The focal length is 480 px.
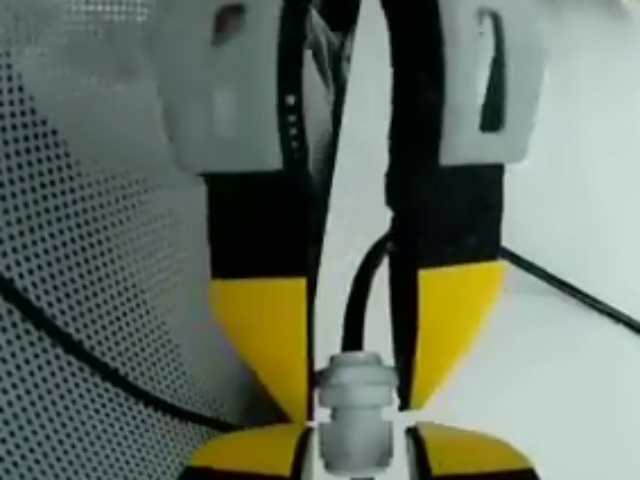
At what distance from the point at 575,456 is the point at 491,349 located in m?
0.07

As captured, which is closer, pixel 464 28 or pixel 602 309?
pixel 464 28

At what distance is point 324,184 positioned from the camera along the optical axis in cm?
29.7

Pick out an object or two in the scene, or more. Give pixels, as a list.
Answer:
- cable gland [356, 413]

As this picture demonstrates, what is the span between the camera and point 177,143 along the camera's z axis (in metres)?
0.09

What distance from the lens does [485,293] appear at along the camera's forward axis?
105mm

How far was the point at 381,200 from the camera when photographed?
0.940ft

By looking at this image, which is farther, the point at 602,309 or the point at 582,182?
the point at 582,182

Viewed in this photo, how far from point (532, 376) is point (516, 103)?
0.18 m

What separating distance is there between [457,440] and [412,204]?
5.3 centimetres

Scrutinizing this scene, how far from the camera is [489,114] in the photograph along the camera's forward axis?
0.312 ft

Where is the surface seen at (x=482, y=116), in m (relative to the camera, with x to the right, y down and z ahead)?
(0.035, -0.027, 0.096)

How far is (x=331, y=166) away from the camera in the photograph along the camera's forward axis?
0.31 m

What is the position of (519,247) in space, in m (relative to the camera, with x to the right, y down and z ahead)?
(0.117, 0.005, 0.266)

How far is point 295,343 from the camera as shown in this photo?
0.11m

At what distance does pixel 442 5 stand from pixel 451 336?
0.07 m

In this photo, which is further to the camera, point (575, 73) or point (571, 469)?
point (575, 73)

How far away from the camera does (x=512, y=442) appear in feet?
0.68
